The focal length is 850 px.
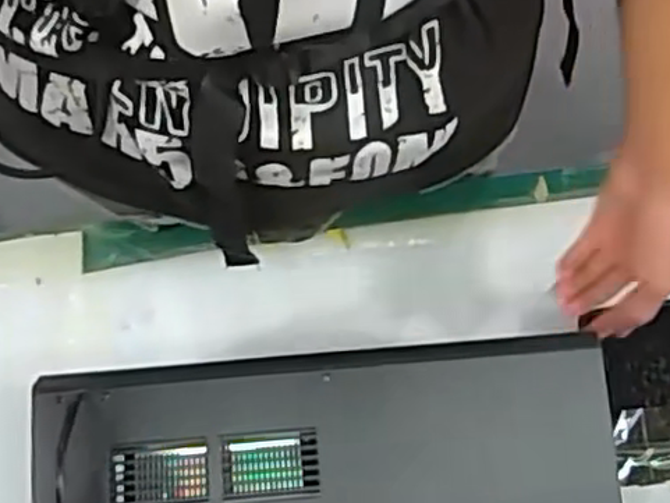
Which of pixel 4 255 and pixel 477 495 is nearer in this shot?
pixel 477 495

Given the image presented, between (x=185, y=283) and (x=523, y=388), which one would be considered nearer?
(x=523, y=388)

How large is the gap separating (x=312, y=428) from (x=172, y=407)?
87 millimetres

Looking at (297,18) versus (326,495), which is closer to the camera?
(297,18)

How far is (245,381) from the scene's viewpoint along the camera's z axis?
526 mm

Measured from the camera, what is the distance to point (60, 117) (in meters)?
0.46

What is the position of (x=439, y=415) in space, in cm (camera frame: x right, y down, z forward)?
(6.5, 10.3, 52.2)

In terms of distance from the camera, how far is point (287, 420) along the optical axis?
0.52 meters

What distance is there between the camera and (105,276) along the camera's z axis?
73.9cm

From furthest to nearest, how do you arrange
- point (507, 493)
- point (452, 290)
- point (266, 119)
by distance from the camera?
point (452, 290) > point (507, 493) > point (266, 119)

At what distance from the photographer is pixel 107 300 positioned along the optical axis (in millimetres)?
734

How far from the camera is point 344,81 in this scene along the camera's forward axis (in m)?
0.42

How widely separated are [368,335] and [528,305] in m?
0.14

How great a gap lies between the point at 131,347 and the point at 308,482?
0.27m

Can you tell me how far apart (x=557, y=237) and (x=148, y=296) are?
1.148 feet

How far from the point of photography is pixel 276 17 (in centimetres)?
33.3

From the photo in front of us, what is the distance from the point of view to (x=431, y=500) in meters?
0.51

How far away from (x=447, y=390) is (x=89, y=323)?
34.4 centimetres

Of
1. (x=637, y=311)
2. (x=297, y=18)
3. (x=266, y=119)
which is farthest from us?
(x=637, y=311)

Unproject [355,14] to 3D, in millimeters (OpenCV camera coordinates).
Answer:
(9, -95, 345)

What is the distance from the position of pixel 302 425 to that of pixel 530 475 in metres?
0.14

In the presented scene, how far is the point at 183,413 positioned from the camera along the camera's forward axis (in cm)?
52.2

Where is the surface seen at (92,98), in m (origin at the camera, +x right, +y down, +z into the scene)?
(-0.122, -0.077, 0.438)
